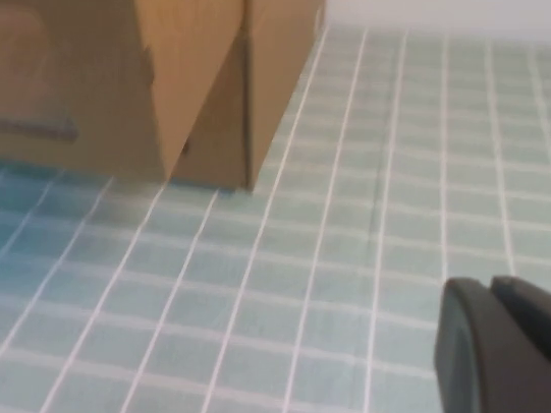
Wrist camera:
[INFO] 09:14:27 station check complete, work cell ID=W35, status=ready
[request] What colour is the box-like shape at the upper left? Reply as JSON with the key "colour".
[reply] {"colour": "brown"}
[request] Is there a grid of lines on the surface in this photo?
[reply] Yes, there is.
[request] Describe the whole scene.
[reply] A pale blue-green tiled surface with white lines between the tiles fills most of the view. Brown, box-like shapes stand at the upper left, and part of a dark gripper shows at the lower right. The picture is rather blurry.
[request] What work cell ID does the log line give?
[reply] The work cell ID is W35.
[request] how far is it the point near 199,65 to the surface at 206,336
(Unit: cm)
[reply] Roughly 17.9 centimetres.
